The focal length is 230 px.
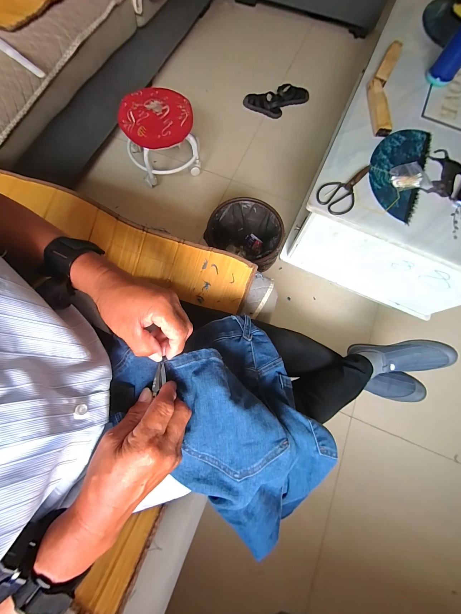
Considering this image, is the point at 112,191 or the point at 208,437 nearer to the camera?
the point at 208,437

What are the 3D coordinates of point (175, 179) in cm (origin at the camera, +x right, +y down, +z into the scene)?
(-26.6, -62.0, 112.2)

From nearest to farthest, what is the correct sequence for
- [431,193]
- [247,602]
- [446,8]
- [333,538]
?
[431,193], [247,602], [333,538], [446,8]

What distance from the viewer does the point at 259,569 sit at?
762 millimetres

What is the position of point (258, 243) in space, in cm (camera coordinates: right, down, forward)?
(11.1, -25.3, 92.2)

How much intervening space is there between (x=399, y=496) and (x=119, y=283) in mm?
1148

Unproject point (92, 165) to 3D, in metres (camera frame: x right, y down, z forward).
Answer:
(-0.644, -0.660, 1.080)

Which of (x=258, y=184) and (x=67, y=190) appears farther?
(x=258, y=184)

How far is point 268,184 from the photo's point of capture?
3.597 feet

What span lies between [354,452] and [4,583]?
0.979 metres

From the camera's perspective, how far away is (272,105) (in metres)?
1.238

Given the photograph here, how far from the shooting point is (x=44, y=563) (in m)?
0.211

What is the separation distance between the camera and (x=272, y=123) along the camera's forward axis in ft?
4.097

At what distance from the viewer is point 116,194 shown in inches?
44.14

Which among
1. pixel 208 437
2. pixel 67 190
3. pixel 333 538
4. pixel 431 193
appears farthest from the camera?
pixel 333 538

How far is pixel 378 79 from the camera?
743 millimetres

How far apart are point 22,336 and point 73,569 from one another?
0.743 feet

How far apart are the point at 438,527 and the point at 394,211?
1058 mm

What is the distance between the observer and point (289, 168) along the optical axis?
1134 mm

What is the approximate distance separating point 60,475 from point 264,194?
115.4cm

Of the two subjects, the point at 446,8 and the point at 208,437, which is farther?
the point at 446,8

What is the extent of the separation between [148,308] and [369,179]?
2.342 feet

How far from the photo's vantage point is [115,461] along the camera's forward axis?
0.744 feet
